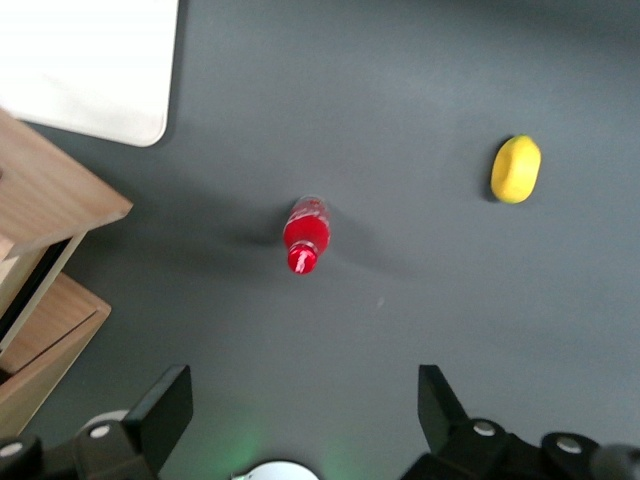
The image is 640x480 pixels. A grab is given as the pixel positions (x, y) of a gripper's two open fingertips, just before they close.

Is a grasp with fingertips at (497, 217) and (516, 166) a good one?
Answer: No

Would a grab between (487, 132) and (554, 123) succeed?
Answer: No

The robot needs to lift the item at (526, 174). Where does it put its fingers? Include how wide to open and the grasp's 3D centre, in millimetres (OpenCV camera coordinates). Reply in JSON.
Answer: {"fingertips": [[482, 163], [542, 174]], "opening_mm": 83, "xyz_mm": [247, -94, 502]}

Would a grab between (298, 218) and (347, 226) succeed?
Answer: No

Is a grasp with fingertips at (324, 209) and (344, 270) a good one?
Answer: No

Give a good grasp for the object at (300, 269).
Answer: [[280, 241], [328, 249]]

